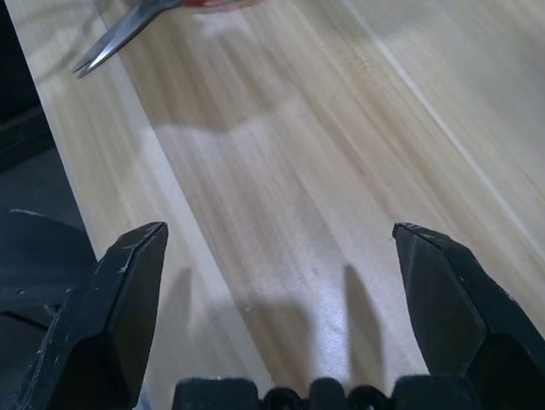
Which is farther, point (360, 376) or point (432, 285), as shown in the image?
point (360, 376)

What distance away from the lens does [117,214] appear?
0.201 metres

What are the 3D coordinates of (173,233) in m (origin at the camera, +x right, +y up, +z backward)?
(-0.049, -0.014, -0.196)

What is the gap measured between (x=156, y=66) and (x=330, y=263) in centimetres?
15.4

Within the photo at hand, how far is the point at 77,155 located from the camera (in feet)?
0.704

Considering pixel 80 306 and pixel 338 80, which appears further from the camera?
pixel 338 80

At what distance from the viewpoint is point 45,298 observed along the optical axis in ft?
1.101

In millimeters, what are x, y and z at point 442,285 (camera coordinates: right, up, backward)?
(42, -20, -99)

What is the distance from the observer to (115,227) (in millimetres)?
198

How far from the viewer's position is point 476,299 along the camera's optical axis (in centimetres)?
8.7

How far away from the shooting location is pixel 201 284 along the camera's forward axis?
186mm

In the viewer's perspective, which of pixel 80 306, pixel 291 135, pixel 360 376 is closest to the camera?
pixel 80 306

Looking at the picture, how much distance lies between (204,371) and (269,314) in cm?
3.8

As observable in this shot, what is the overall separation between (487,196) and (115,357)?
7.22 inches

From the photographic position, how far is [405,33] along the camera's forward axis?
0.775ft

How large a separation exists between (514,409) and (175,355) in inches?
5.36

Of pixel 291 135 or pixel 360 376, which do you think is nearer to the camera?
pixel 360 376

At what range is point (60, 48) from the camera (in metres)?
0.242

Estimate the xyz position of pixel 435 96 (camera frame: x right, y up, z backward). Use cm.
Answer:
(8.8, 5.9, -21.9)

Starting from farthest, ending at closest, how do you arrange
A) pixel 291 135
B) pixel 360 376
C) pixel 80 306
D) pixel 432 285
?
pixel 291 135
pixel 360 376
pixel 432 285
pixel 80 306

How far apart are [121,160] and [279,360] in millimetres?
132

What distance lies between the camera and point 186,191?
0.205m

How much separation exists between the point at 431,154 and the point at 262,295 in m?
0.112
